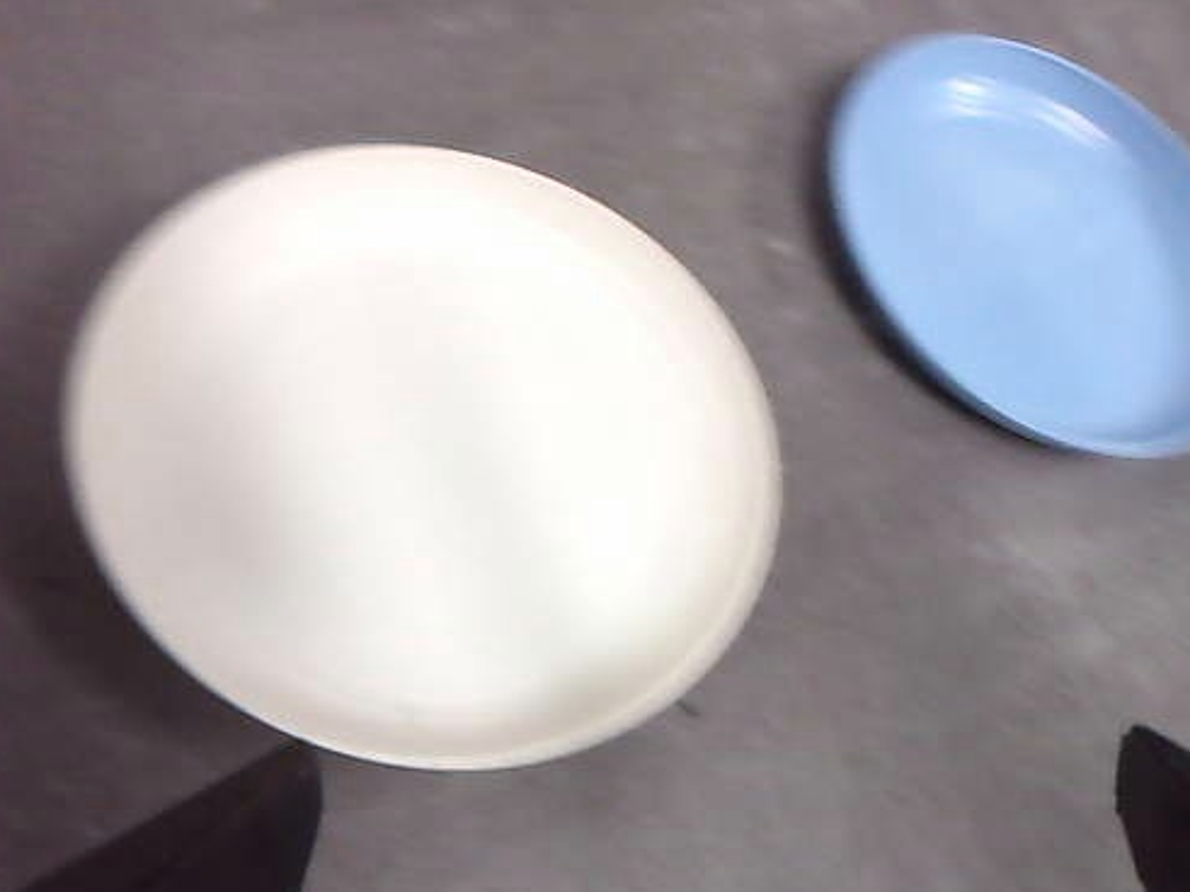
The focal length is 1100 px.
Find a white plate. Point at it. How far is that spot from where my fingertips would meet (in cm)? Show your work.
Where the fingertips would meet: pixel (732, 765), depth ≈ 12.3 cm
White plate: pixel (420, 459), depth ≈ 34.3 cm
Forward = object depth − fingertip depth = 34.3 − 12.3 = 22.0 cm
Right of the fingertips ≈ -9.5 cm
Down from the fingertips ≈ -4.3 cm
Distance = √(forward² + right² + down²) = √(22.0² + (-9.5)² + (-4.3)²) = 24.3 cm
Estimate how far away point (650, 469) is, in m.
0.365
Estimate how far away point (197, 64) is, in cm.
37.7
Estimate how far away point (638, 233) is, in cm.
38.4
